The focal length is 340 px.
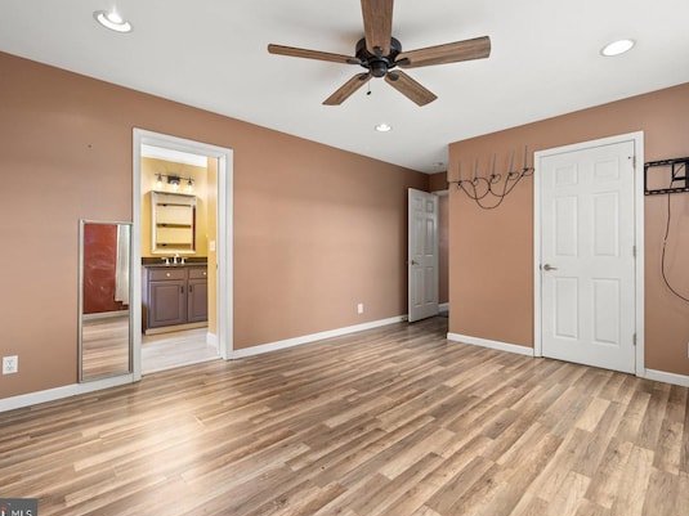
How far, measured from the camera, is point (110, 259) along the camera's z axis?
3.14 metres

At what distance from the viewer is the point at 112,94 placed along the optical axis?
3.07 m

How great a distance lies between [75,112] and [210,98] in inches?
41.9

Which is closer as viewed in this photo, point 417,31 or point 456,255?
point 417,31

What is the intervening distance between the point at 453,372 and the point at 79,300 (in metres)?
3.32

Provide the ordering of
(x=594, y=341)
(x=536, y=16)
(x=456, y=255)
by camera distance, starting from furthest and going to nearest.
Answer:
1. (x=456, y=255)
2. (x=594, y=341)
3. (x=536, y=16)

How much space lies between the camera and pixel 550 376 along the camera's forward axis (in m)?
3.12

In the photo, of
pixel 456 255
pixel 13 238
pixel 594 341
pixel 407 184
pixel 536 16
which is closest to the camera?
pixel 536 16

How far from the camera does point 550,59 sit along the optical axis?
8.18 feet

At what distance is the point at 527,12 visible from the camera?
6.59 feet

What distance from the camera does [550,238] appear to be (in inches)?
142

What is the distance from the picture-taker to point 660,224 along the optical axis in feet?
9.57

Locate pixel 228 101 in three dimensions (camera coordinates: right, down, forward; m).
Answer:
(-1.10, -1.52, 3.35)

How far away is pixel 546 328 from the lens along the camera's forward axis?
12.0 ft

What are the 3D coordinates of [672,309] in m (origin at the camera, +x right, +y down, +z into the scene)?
(2.88, 0.45, 2.87)

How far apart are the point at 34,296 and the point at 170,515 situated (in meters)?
2.15

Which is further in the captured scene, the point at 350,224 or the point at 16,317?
the point at 350,224

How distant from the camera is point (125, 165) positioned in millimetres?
3144

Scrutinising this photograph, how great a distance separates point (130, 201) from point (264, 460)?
8.22 feet

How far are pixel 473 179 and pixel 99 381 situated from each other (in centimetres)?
440

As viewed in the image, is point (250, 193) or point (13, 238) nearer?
point (13, 238)

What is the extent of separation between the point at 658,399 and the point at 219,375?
3706 millimetres

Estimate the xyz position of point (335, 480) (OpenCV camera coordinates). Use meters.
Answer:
(-0.04, 1.13, 1.77)
